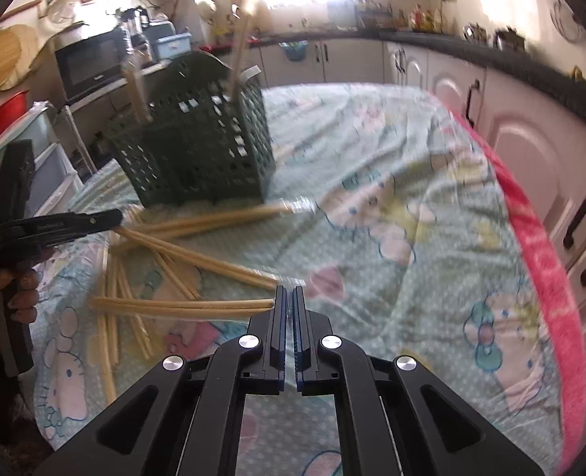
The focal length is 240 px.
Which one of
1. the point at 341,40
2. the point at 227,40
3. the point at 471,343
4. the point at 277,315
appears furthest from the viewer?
the point at 227,40

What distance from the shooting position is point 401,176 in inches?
9.15

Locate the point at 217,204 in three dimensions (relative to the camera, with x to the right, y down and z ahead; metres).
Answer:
(-0.081, -0.036, 0.249)

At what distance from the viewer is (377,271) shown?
0.167 m

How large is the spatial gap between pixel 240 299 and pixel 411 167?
0.730 feet

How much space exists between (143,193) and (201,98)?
5.40 inches

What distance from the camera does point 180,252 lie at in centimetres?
19.8

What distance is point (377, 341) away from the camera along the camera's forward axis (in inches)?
5.20

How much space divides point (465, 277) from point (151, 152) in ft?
1.018

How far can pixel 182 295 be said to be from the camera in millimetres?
175

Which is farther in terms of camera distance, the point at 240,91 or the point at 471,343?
the point at 240,91

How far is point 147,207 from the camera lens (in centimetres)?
26.8

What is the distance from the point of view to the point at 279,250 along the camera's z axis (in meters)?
0.194

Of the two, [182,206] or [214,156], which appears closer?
[214,156]

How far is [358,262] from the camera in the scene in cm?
17.4

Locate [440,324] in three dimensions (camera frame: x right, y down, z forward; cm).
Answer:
(9.6, 5.7, 13.0)

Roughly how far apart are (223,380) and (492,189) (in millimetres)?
297

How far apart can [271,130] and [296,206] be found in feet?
0.654

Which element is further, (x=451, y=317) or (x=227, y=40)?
(x=227, y=40)

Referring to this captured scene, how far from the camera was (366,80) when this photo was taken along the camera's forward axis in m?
1.328

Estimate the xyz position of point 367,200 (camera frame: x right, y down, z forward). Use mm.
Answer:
(69, -35, 215)

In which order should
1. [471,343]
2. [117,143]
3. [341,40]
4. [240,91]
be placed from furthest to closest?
[341,40], [117,143], [240,91], [471,343]
